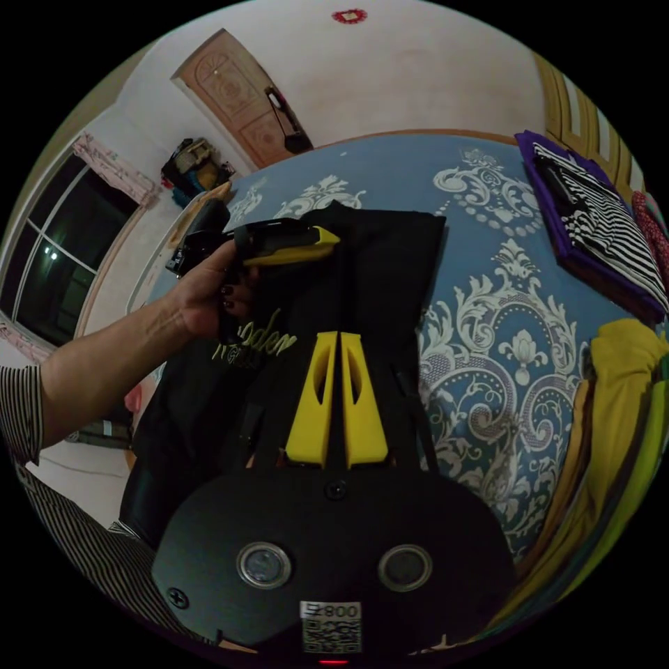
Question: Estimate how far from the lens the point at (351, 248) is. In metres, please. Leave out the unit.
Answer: 0.303

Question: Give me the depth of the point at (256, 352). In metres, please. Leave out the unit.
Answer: 0.312

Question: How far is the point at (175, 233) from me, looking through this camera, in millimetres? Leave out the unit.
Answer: 809

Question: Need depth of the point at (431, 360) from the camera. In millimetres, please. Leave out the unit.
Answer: 211

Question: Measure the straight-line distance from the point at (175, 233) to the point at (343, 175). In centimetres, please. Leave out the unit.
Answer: 104.8

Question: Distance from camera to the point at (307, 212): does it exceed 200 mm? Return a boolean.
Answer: True

